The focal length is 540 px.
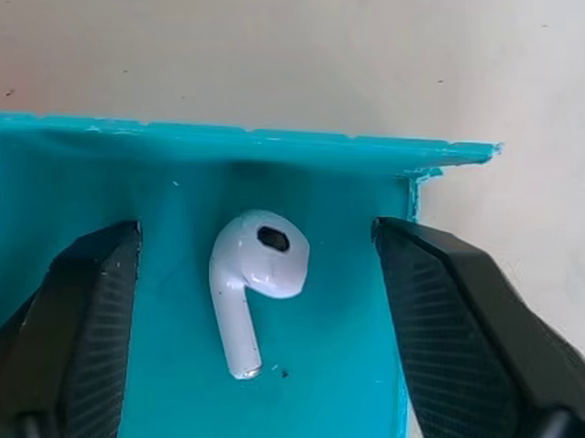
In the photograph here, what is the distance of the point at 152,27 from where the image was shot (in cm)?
10.6

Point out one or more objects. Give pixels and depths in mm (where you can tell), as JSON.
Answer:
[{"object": "earbud", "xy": [255, 284], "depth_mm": 97}, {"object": "blue tray", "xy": [327, 174]}]

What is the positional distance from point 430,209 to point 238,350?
5.1cm

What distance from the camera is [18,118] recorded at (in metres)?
0.07

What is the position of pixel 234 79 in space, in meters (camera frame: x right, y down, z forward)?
(-0.012, -0.029, 0.110)

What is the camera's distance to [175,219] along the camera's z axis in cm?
10.6

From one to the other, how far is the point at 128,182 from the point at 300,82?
4.2 cm

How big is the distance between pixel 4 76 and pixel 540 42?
115 millimetres

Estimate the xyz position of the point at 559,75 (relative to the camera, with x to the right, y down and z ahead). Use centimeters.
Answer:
(5.9, -3.2, 12.4)

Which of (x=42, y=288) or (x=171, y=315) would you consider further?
(x=171, y=315)

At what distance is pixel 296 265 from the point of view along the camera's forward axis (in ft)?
0.32

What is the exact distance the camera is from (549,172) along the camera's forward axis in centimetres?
12.4

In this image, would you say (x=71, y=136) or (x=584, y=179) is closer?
(x=71, y=136)

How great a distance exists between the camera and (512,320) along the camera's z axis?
6.9 cm

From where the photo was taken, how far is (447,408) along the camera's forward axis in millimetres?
77

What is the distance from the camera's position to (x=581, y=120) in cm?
12.5

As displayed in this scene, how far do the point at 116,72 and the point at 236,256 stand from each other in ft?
0.15
